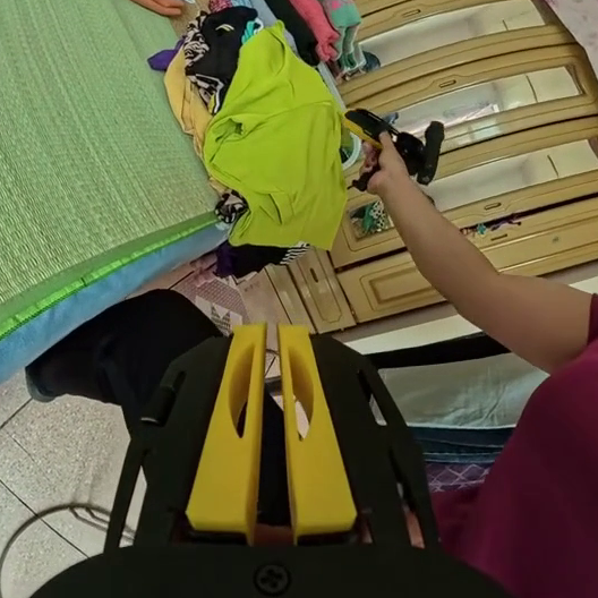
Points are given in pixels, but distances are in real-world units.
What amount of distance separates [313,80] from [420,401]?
2.741ft

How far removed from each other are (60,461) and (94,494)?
0.135m

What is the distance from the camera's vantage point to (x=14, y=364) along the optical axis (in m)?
0.234

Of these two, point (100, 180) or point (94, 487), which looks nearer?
point (100, 180)

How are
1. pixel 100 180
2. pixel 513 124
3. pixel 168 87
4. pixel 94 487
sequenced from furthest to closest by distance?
pixel 513 124
pixel 94 487
pixel 168 87
pixel 100 180

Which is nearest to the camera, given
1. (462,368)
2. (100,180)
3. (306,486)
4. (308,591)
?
(308,591)

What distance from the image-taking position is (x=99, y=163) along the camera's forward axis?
13.76 inches

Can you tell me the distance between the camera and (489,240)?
1.509 m

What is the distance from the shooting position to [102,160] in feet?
1.167

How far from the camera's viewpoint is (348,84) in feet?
4.605

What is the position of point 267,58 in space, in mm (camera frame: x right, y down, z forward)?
(-53, -495, 555)

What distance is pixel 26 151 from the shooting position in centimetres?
25.6

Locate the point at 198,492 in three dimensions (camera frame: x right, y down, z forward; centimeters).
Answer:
(-2.2, 4.2, 6.0)

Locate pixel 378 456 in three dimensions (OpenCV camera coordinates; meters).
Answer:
(0.020, 0.038, 0.071)

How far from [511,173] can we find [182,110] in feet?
5.159

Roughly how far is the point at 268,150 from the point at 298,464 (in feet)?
1.958

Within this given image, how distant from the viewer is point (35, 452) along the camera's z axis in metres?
0.551

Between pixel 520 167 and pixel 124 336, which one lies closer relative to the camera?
pixel 124 336

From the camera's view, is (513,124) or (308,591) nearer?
(308,591)

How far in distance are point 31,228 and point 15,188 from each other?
50 mm

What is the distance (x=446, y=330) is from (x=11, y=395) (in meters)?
1.862

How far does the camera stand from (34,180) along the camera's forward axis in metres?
0.261

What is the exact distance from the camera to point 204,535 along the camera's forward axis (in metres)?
0.053
